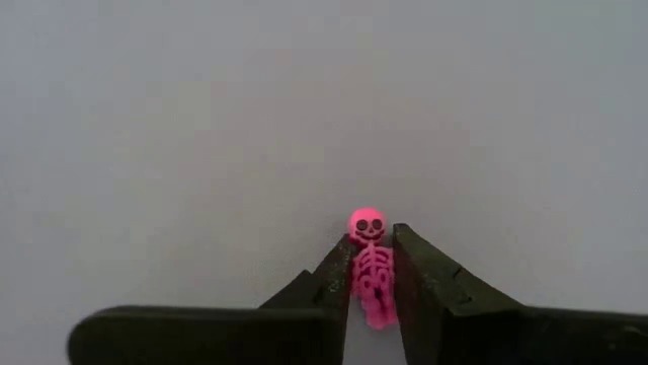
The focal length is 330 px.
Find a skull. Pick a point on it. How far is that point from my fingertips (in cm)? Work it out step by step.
Where the fingertips would meet: pixel (357, 243), depth ≈ 11.0 cm
Skull: pixel (368, 222), depth ≈ 10.2 cm
Ahead = object depth − fingertip depth = 10.2 − 11.0 = -0.8 cm
Right of the fingertips ≈ 0.3 cm
Down from the fingertips ≈ -0.8 cm
Distance = √(ahead² + right² + down²) = √((-0.8)² + 0.3² + (-0.8)²) = 1.2 cm
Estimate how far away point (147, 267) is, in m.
0.10
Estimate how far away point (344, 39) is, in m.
0.12
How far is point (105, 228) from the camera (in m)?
0.10
